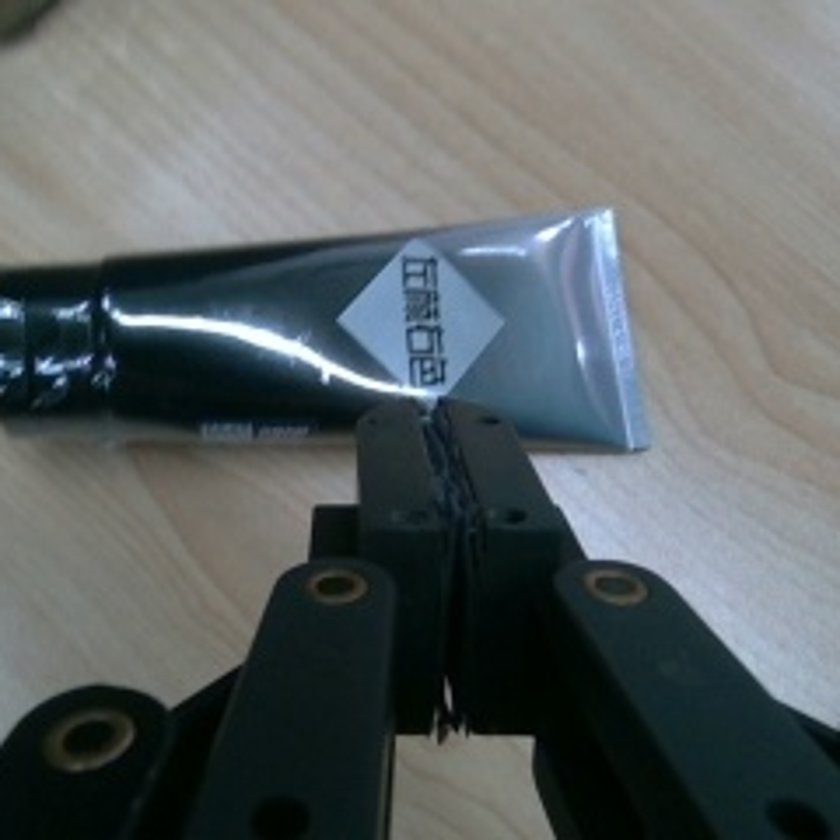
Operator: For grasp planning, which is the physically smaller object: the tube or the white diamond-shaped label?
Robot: the white diamond-shaped label
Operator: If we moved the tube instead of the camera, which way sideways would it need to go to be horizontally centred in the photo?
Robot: right
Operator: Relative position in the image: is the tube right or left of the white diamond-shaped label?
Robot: left
